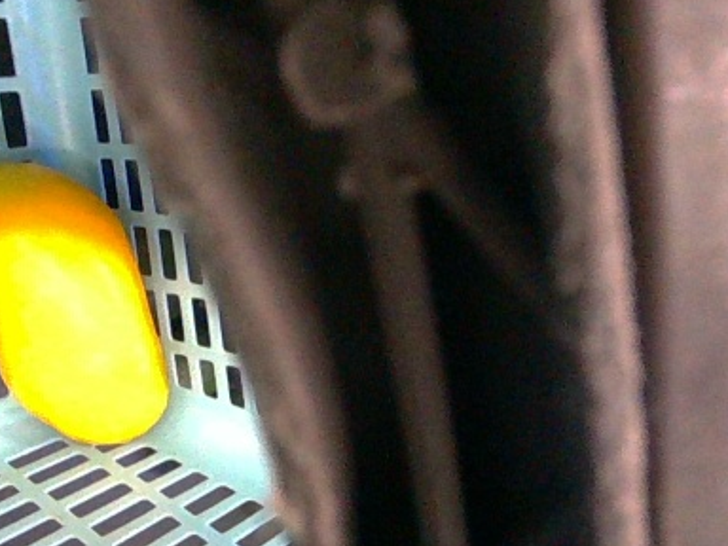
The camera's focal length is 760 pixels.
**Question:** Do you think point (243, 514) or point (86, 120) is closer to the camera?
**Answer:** point (243, 514)

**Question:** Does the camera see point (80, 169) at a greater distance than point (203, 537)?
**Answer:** Yes.

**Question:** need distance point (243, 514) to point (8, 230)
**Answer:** Somewhere around 12.7 centimeters.

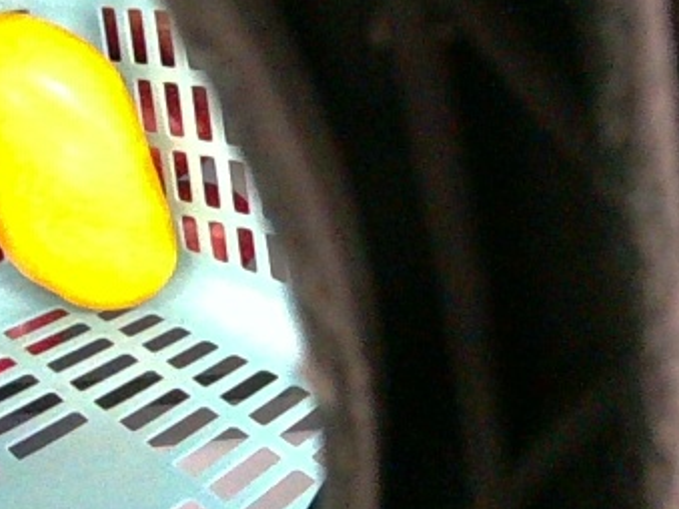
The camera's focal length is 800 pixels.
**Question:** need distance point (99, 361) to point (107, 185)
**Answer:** Somewhere around 6.3 centimeters.

